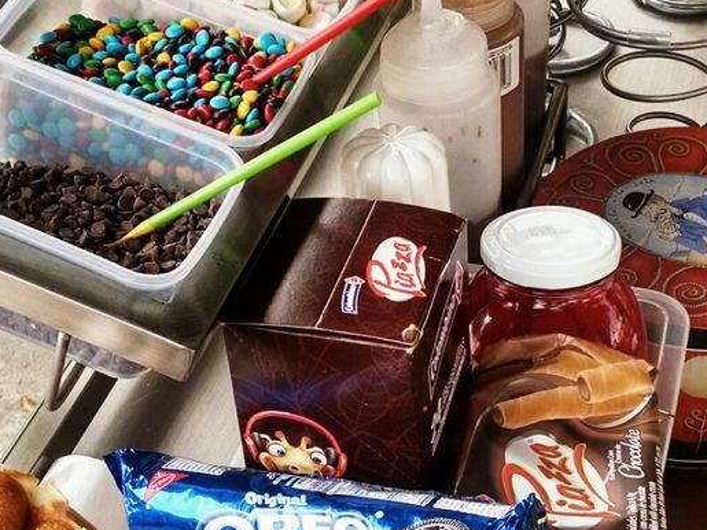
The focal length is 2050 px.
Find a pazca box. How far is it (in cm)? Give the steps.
Location: (352, 342)
Endpoints: (330, 475), (374, 203)
Apparent size = √((374 − 330)² + (475 − 203)²) = 276 px
Physical size ≈ 12.3 cm
Distance from the camera = focal length × physical size ÷ apparent size = 2050 × 12.3 ÷ 276 = 91.4 cm
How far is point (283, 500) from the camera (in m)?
0.891
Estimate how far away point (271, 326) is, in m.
0.907
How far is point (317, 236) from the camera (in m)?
0.955
